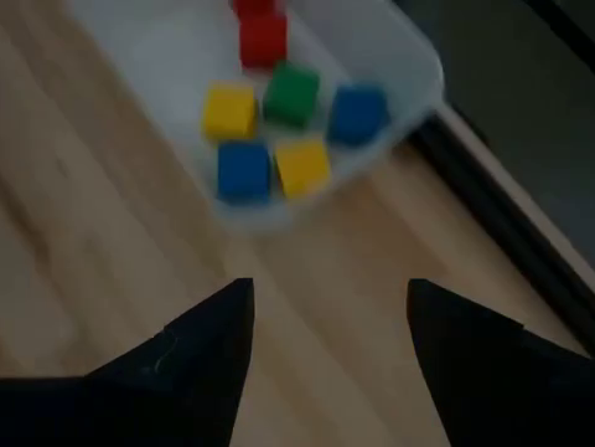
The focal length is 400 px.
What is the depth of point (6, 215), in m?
0.271
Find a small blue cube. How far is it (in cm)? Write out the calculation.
Location: (244, 160)
Opposite edges: (244, 142), (244, 203)
Apparent span = 203 - 142 = 61 px
Actual span ≈ 3.6 cm
Distance = focal length × actual span / apparent span = 400 × 3.6 / 61 = 23.6 cm
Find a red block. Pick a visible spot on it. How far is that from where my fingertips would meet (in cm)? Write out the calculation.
Where the fingertips would meet: pixel (336, 294), depth ≈ 10.9 cm
Red block: pixel (263, 29), depth ≈ 25.3 cm
Forward = object depth - fingertip depth = 25.3 - 10.9 = 14.4 cm
Right of the fingertips ≈ -3.2 cm
Down from the fingertips ≈ -14.2 cm
Straight-line distance = √(forward² + right² + down²) = √(14.4² + (-3.2)² + (-14.2)²) = 20.5 cm
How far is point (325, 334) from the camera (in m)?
0.254
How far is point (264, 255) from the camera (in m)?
0.264
